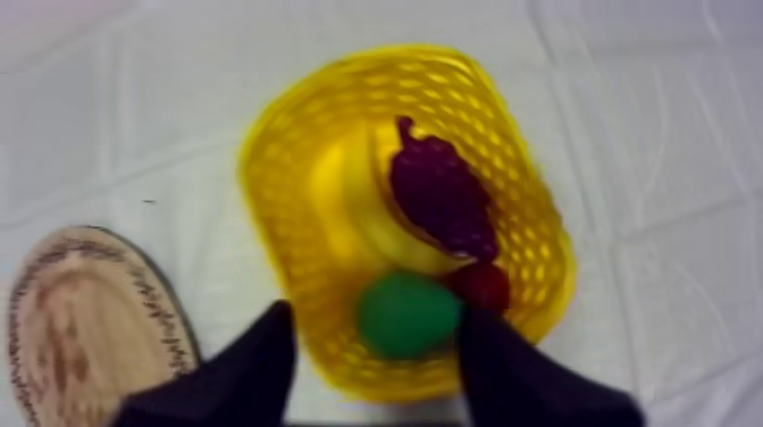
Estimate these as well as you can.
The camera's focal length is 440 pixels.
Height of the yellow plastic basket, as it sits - 10 cm
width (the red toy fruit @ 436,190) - 6 cm
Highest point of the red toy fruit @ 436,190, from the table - 5 cm
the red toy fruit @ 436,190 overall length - 11 cm
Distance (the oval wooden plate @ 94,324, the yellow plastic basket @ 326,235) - 27 cm
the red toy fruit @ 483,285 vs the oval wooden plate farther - The oval wooden plate
